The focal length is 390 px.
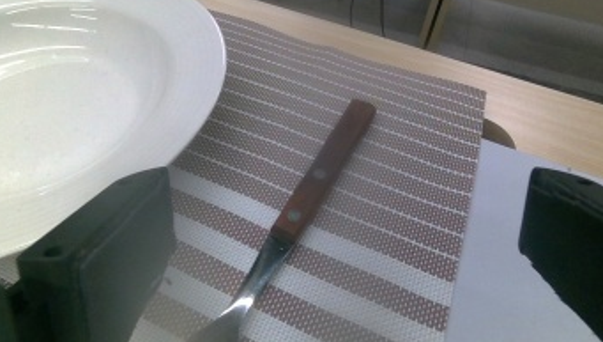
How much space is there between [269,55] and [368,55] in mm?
80

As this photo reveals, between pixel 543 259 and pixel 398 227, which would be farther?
pixel 398 227

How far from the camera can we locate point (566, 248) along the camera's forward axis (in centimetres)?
8.1

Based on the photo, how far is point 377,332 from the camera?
0.153 metres

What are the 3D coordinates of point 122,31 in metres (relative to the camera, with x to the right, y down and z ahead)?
(-0.109, -0.086, 0.235)

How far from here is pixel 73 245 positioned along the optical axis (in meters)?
0.059

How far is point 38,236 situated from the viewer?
0.440 ft

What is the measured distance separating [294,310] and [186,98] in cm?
10.9

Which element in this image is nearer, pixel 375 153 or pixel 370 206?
pixel 370 206

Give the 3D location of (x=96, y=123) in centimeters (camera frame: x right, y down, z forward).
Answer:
(-10.9, -2.6, 20.7)

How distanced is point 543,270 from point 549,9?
1349 millimetres

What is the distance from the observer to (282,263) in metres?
0.169

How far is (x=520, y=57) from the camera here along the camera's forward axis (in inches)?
53.56

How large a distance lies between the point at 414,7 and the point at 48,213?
150.1cm

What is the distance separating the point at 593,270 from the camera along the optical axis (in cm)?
7.4

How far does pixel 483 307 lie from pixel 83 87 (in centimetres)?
23.7

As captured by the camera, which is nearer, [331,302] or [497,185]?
[331,302]

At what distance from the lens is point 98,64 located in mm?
233

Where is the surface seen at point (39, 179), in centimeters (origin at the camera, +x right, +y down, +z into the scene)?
(-12.3, 0.4, 18.3)

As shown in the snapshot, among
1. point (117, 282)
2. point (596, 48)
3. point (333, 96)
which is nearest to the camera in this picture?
point (117, 282)

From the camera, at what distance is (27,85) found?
0.223 metres

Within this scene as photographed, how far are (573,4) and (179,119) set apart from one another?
1.337 m

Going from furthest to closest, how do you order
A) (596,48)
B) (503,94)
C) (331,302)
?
(596,48) → (503,94) → (331,302)
